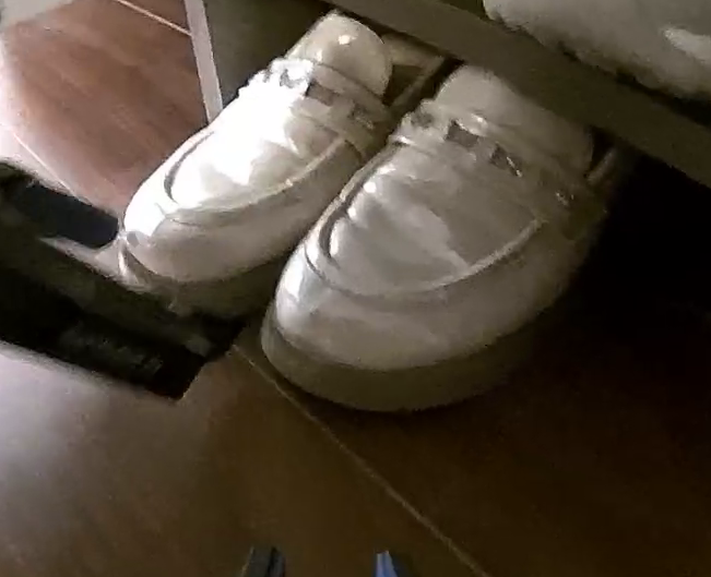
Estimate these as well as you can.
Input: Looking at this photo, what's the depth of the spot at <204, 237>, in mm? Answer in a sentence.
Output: Relative to the camera, the spot at <204, 237> sits at a depth of 297 mm.
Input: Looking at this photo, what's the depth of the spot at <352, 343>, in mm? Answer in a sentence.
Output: Relative to the camera, the spot at <352, 343> sits at a depth of 275 mm.
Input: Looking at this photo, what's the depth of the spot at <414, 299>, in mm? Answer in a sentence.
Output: Relative to the camera, the spot at <414, 299> sits at a depth of 270 mm.
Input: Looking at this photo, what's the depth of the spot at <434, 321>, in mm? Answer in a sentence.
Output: Relative to the camera, the spot at <434, 321> sits at a depth of 271 mm.
